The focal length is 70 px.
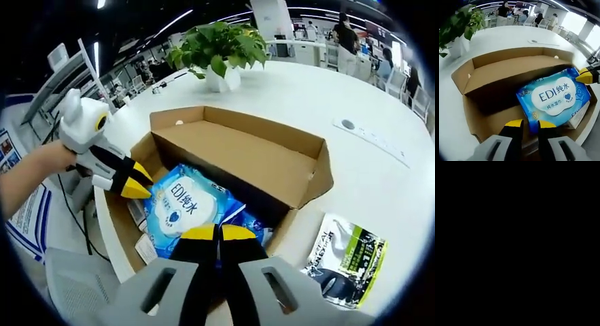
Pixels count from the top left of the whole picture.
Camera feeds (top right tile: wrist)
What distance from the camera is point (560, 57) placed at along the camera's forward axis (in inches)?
8.78

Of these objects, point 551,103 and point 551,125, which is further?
point 551,103

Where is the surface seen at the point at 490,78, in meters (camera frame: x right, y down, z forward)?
(-0.053, -0.004, 0.119)

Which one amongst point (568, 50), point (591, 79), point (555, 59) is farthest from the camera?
point (568, 50)

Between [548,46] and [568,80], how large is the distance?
1.203 ft

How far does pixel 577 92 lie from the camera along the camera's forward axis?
0.12 metres

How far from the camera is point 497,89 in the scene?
12.1 cm

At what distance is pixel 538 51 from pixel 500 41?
0.816ft

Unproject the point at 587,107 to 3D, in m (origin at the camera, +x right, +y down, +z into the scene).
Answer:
(0.187, 0.072, 0.117)

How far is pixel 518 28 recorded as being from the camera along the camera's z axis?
24.61 inches

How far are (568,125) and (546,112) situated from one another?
0.07 metres

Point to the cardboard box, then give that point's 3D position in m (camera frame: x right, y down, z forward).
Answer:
(500, 72), at (-0.038, -0.017, 0.140)

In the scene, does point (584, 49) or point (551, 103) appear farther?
point (584, 49)

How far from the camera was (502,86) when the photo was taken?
0.403 ft

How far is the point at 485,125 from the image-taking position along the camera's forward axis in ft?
0.38

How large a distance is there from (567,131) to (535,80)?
144 mm

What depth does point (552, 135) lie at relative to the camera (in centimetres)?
5.4

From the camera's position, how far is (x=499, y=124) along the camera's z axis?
139 mm
